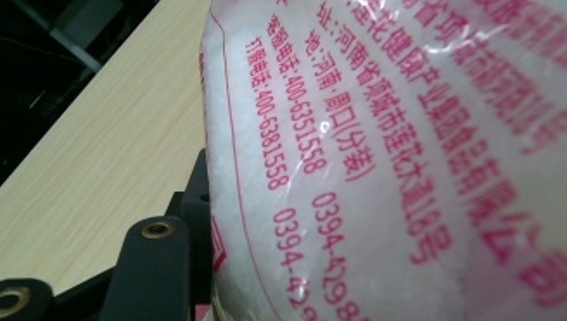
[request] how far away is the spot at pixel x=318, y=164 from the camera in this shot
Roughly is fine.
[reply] 3 in
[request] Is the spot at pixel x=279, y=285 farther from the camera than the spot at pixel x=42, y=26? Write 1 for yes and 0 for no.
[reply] 0
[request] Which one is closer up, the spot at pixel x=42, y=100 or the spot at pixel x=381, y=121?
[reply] The spot at pixel x=381, y=121
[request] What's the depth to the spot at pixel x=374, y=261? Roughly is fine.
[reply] 2 in
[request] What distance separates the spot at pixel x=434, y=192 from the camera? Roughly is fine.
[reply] 2 in
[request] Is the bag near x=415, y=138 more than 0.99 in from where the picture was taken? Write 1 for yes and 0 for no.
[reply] 1
